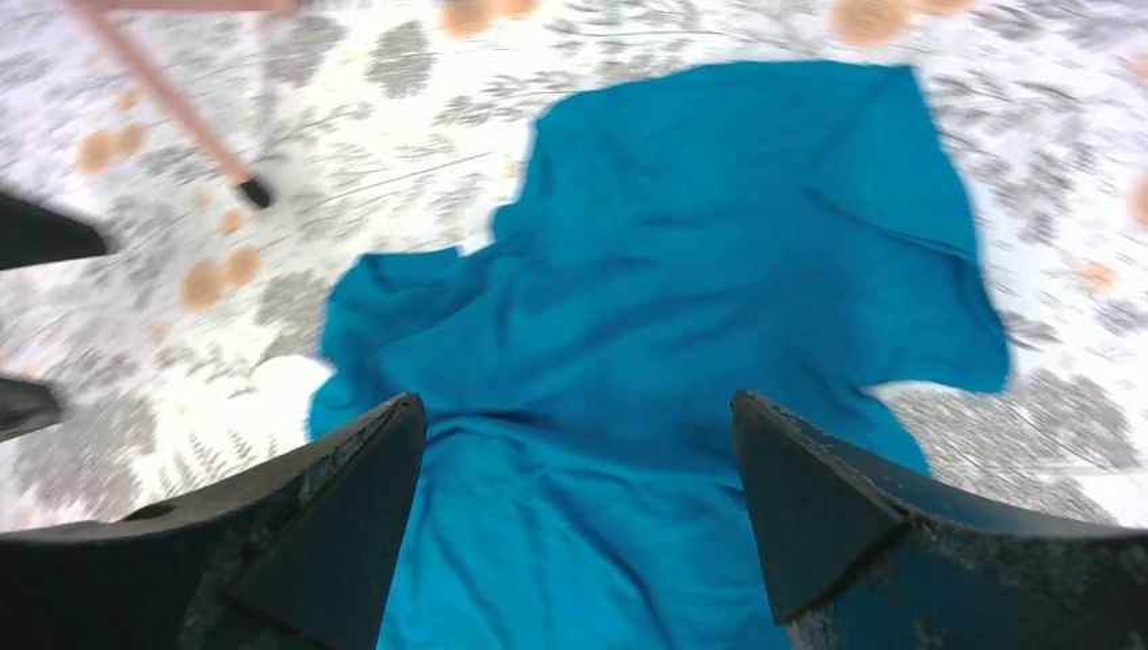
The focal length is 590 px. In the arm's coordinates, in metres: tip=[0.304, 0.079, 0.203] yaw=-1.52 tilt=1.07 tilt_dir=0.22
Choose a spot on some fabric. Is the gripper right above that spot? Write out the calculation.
Fabric: at (731, 251)
Going straight down, the gripper lands at: (681, 418)
Error right in the image ~ 0.032 m
Error up in the image ~ 0.095 m
Image right, in the arm's axes = (cos(yaw), sin(yaw)) = (cos(-1.52), sin(-1.52)) = (0.051, -0.999)
Image up, in the arm's axes = (-sin(yaw), cos(yaw)) = (0.999, 0.051)
Move = error right * image right + error up * image up = 0.032 * (0.051, -0.999) + 0.095 * (0.999, 0.051) = (0.097, -0.027) m
Target = tip + move = (0.304, 0.079) + (0.097, -0.027) = (0.401, 0.052) m
Distance to move = sqrt(0.097**2 + (-0.027)**2) = 0.101 m
Lined up (within 0.02 m)? 0.101 >= 0.02, so no
